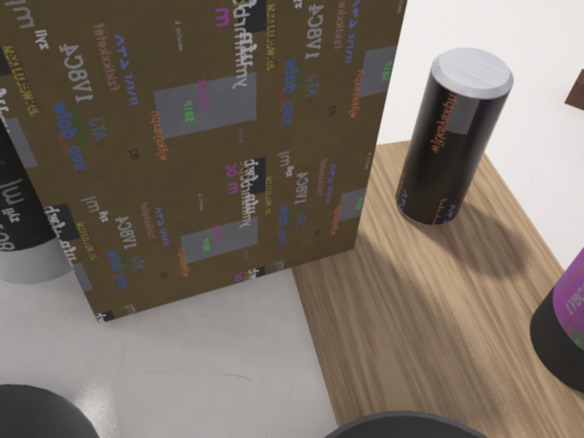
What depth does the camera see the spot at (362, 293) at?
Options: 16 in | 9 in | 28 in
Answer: 16 in
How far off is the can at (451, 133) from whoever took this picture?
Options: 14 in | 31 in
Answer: 14 in
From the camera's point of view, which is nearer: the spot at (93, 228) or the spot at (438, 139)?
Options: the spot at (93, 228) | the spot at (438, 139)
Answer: the spot at (93, 228)
